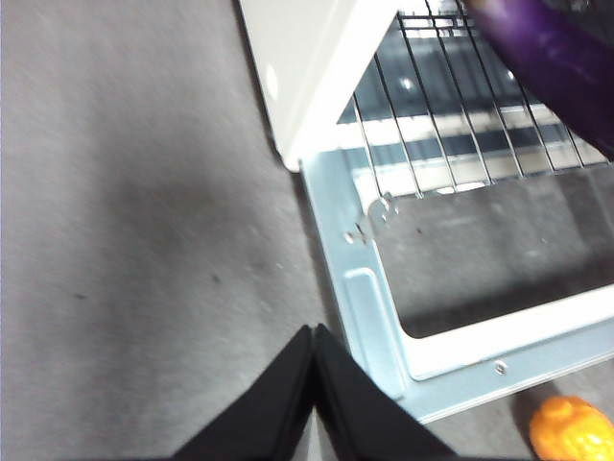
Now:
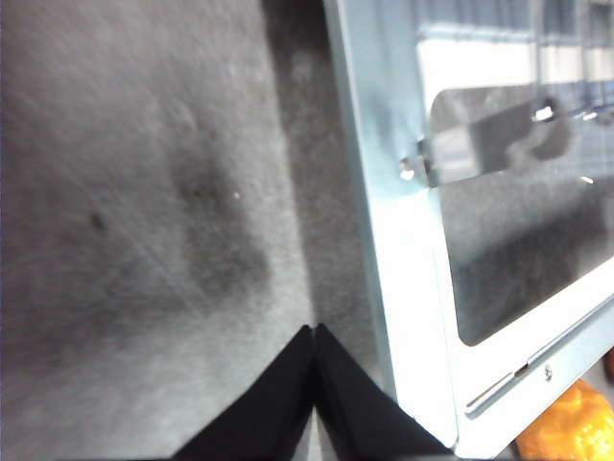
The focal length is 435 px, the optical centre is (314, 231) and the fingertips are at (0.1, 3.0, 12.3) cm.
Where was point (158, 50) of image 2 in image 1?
[240, 204]
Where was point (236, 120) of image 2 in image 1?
[279, 231]
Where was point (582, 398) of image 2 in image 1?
[572, 408]
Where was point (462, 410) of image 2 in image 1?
[410, 377]
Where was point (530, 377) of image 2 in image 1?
[482, 369]
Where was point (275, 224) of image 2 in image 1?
[302, 279]
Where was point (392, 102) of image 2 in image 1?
[336, 209]
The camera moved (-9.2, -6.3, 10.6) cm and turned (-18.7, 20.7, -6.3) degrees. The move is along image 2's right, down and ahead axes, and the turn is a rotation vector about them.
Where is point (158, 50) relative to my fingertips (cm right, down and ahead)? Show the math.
Match in image 1: (240, 204)
Lens distortion: small
Without the rotation = (240, 204) rotated by (18.7, -20.7, 6.3) degrees = (56, 15)
Disparity in x = 56 - 158 = -102 px
Pixels from centre = 56 - 314 = -258 px
Depth = (focal length * move right - pixels from centre * move ahead) / disparity = (435 * (-9.2) - (-258) * 10.6) / (-102) = (-4002 - (-2734.8)) / (-102) = -1267.2 / (-102) = 12.4 cm
Right of the camera = (x - centre x) * depth / focal length = (158 - 314) * 12.4 / 435 = -4.4 cm
Down from the camera = (y - centre y) * depth / focal length = (50 - 231) * 12.4 / 435 = -5.2 cm
Offset = (right, down, depth) - fingertips = (-4.4, -5.2, 12.4) - (0.1, 3.0, 12.3) = (-4.5, -8.2, 0.1) cm
If I closed now, would that point be between the fingertips? no
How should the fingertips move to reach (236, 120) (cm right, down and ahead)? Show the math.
Match in image 1: (279, 231)
Lens distortion: small
Without the rotation = (279, 231) rotated by (18.7, -20.7, 6.3) degrees = (109, 60)
Disparity in x = 109 - 236 = -127 px
Pixels from centre = 109 - 314 = -205 px
Depth = (focal length * move right - pixels from centre * move ahead) / disparity = (435 * (-9.2) - (-205) * 10.6) / (-127) = (-4002 - (-2173)) / (-127) = -1829 / (-127) = 14.4 cm
Right of the camera = (x - centre x) * depth / focal length = (236 - 314) * 14.4 / 435 = -2.6 cm
Down from the camera = (y - centre y) * depth / focal length = (120 - 231) * 14.4 / 435 = -3.7 cm
Offset = (right, down, depth) - fingertips = (-2.6, -3.7, 14.4) - (0.1, 3.0, 12.3) = (-2.7, -6.7, 2.1) cm
If I closed now, would that point be between the fingertips? no
